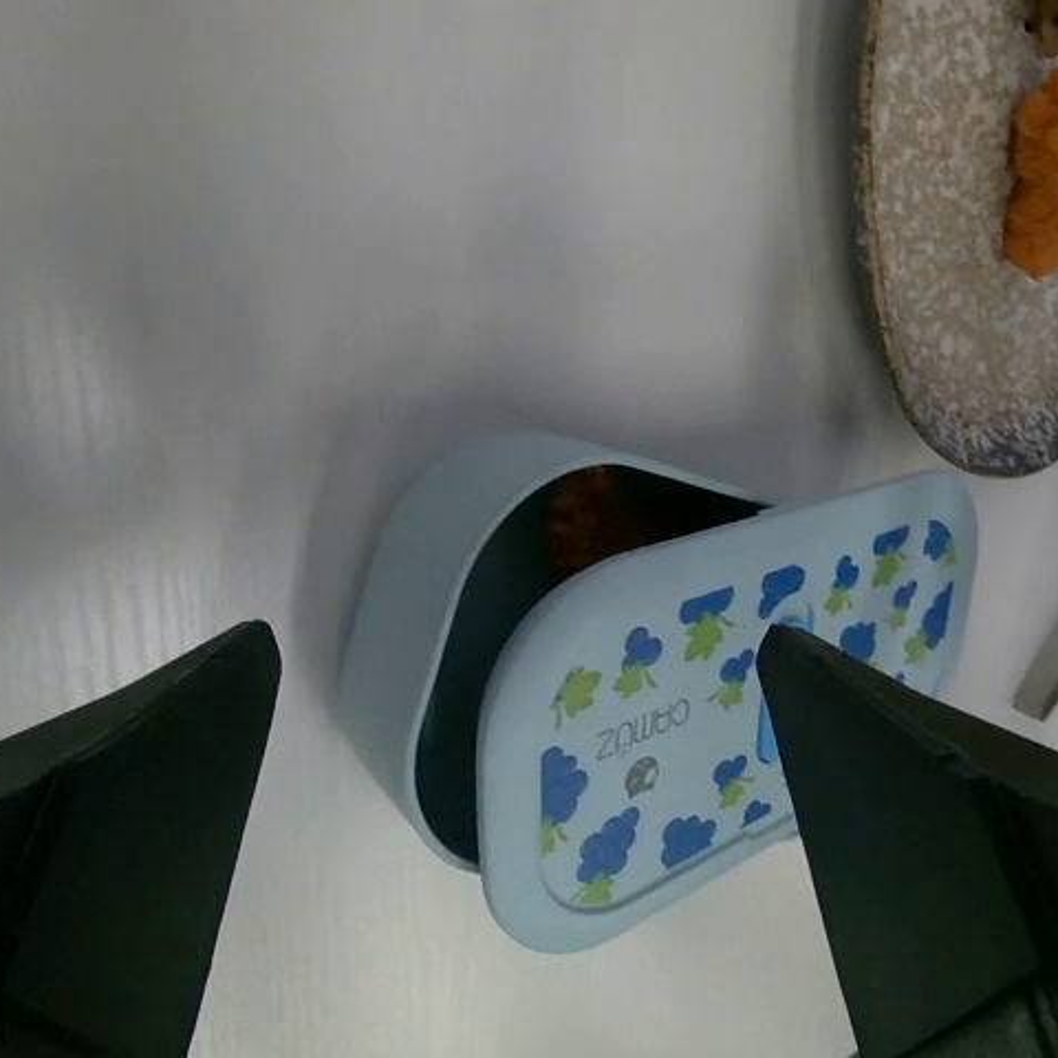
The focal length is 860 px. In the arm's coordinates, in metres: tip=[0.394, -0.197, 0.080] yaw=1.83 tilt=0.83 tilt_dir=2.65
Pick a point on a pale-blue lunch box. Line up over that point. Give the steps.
Pale-blue lunch box: at (567, 737)
Where the gripper would land: (431, 595)
Offset right in the picture ≈ 0.023 m
Offset up in the picture ≈ -0.033 m
Picture right, in the arm's axes = (cos(yaw), sin(yaw)) = (cos(1.83), sin(1.83)) = (-0.256, 0.967)
Picture up, in the arm's axes = (-sin(yaw), cos(yaw)) = (-0.967, -0.256)
Move = offset right × picture right + offset up × picture up = 0.023 × (-0.256, 0.967) + (-0.033) × (-0.967, -0.256) = (0.026, 0.031) m
New position = tip + move = (0.394, -0.197) + (0.026, 0.031) = (0.420, -0.166) m
Length of the move = √(0.026² + 0.031²) = 0.040 m
Already lined up (within 0.02 m)? 0.040 ≥ 0.02, so no
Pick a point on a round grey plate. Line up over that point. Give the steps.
Round grey plate: at (1008, 364)
Where the gripper would land: (431, 595)
Offset right in the picture ≈ 0.276 m
Offset up in the picture ≈ 0.031 m
Picture right, in the arm's axes = (cos(yaw), sin(yaw)) = (cos(1.83), sin(1.83)) = (-0.256, 0.967)
Picture up, in the arm's axes = (-sin(yaw), cos(yaw)) = (-0.967, -0.256)
Move = offset right × picture right + offset up × picture up = 0.276 × (-0.256, 0.967) + 0.031 × (-0.967, -0.256) = (-0.101, 0.259) m
New position = tip + move = (0.394, -0.197) + (-0.101, 0.259) = (0.293, 0.062) m
Length of the move = √((-0.101)² + 0.259²) = 0.278 m
Already lined up (within 0.02 m)? 0.278 ≥ 0.02, so no
